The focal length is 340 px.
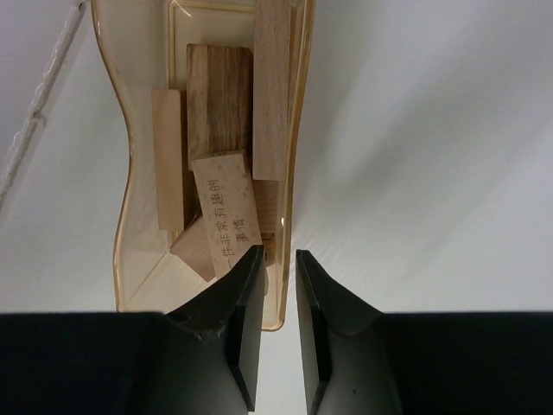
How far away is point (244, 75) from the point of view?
15.1cm

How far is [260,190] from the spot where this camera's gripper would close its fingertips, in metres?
0.034

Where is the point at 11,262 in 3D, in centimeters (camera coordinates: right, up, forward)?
(-17.8, -3.3, 22.0)

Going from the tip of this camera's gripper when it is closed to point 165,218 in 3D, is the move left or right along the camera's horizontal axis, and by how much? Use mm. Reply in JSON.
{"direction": "left", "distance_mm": 59}

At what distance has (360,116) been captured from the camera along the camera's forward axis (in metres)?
0.190

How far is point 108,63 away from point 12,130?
4.26 inches

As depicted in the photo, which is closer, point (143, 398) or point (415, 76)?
point (143, 398)

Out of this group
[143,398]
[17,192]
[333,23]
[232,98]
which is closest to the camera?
[143,398]

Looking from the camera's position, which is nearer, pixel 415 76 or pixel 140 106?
pixel 140 106

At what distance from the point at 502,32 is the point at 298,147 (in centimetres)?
12.2

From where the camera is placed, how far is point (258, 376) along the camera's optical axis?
249 mm

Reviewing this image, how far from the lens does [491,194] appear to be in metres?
0.205

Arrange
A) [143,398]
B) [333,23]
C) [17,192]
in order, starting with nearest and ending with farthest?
[143,398]
[333,23]
[17,192]

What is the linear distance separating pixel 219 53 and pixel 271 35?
3.0cm

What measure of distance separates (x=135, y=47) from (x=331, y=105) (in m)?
0.102

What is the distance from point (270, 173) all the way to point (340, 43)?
8.6 cm

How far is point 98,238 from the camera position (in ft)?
0.704

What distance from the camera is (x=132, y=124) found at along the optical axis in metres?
0.152

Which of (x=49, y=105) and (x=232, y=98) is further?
(x=49, y=105)

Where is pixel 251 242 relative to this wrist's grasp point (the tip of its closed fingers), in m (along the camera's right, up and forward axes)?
(-0.012, 0.007, 0.014)

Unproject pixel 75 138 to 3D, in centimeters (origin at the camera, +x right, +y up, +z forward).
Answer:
(-12.0, 4.2, 19.5)

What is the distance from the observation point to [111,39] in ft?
0.421

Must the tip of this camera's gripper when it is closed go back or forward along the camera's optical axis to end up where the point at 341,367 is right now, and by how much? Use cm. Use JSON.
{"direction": "back", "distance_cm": 10.0}

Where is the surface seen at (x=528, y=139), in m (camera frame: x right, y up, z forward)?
(0.142, 0.042, 0.194)

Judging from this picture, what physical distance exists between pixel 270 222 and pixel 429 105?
0.365 ft

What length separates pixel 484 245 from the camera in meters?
0.215

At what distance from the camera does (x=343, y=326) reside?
7.0 cm
